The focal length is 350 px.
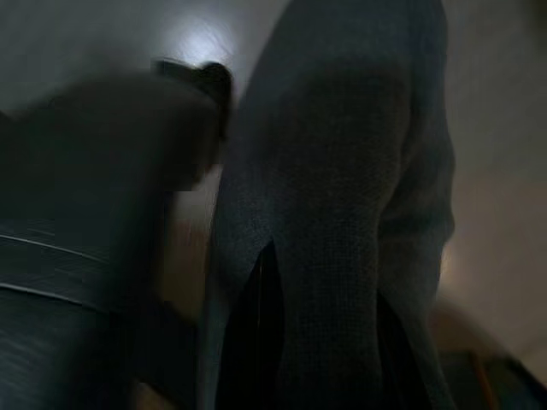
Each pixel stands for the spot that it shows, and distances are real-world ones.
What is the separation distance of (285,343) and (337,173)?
3.9cm

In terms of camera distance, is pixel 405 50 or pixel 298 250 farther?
pixel 405 50

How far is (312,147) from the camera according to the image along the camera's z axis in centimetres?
9.0

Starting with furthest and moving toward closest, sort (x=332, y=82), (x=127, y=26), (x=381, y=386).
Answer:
(x=127, y=26) > (x=332, y=82) > (x=381, y=386)

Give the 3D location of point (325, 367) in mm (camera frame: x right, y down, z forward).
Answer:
(10, 31, 65)

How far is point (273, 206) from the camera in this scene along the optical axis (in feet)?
0.305

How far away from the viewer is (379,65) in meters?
0.104

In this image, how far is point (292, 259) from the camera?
7.8 centimetres

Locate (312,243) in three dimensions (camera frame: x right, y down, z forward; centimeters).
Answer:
(0.9, 0.9, 7.5)

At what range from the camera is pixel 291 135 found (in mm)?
100

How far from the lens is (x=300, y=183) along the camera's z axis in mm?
85

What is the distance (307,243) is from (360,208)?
14 millimetres

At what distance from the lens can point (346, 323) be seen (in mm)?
67

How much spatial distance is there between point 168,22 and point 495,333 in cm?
97.5

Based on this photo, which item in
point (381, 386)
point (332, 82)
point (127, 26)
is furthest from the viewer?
point (127, 26)

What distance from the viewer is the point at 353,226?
75mm

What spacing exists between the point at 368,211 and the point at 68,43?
2.049ft

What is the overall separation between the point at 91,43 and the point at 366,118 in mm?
588

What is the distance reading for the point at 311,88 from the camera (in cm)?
10.5

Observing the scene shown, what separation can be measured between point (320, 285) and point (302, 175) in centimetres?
2.8

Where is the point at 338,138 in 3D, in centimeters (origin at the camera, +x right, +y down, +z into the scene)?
(1.7, -1.6, 8.8)

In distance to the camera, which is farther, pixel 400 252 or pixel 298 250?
pixel 400 252
